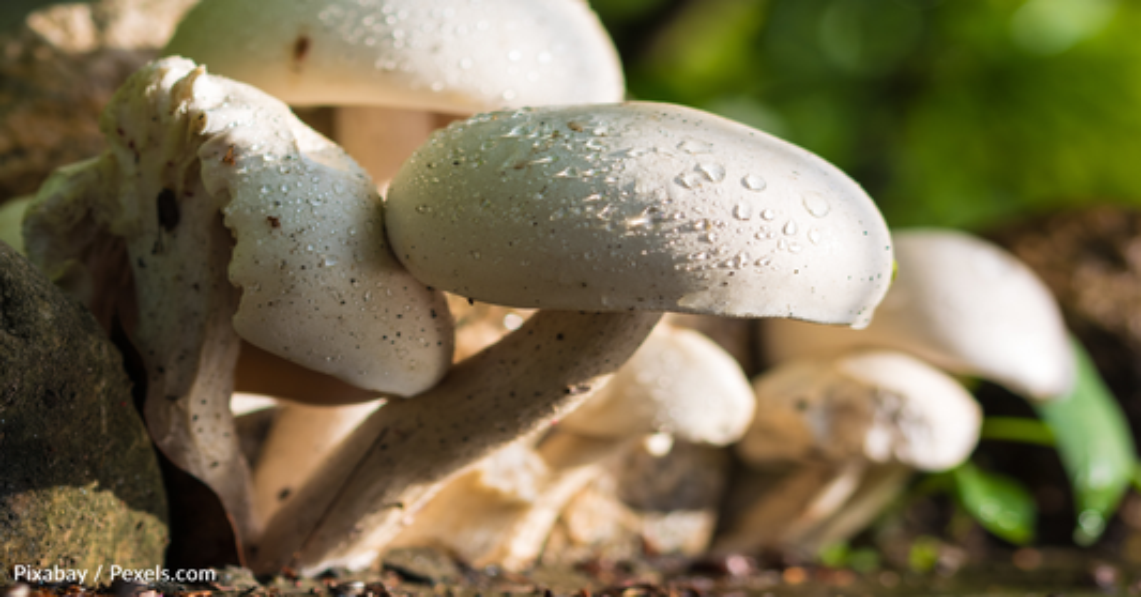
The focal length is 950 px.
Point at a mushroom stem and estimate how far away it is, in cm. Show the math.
Location: (446, 435)
Endpoints: (253, 568), (656, 315)
Apparent size = sqrt((656 - 253)^2 + (568 - 315)^2) = 476 px
Physical size ≈ 4.2 cm
Depth = focal length * physical size / apparent size = 950 * 4.2 / 476 = 8.4 cm
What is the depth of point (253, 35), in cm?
8.6
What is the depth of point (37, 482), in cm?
7.2
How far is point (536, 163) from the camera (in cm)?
6.8
